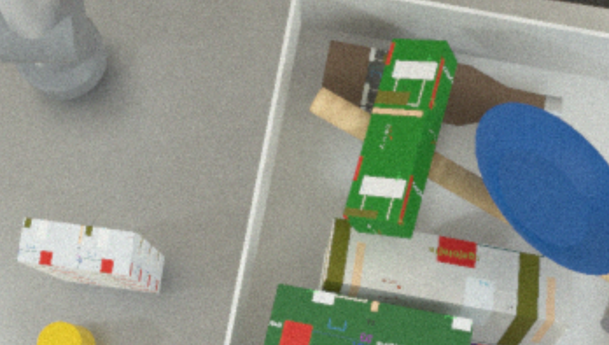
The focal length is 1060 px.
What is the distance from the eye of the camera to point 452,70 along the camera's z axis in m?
0.96

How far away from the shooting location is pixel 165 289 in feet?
3.41

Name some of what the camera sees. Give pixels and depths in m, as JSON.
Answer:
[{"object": "cylinder", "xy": [65, 344], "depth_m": 0.967}]

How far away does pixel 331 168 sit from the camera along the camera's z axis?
106.0 cm

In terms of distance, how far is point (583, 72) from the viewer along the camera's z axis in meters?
1.07

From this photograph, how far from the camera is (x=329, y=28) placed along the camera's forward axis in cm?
108.3

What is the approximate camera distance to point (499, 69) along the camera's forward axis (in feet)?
3.54

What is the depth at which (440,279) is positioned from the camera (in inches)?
36.30
